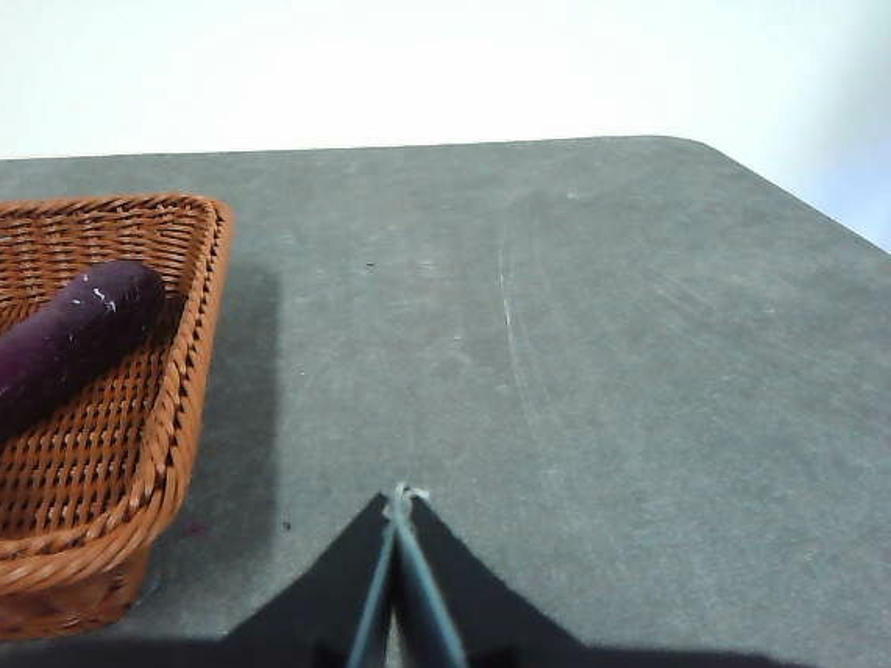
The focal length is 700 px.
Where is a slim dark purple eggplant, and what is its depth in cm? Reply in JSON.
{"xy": [102, 316], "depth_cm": 33.5}
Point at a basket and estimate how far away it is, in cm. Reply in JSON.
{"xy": [85, 487], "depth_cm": 28.8}
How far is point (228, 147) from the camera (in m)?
0.709
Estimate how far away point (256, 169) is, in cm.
67.5
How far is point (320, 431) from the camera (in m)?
0.342
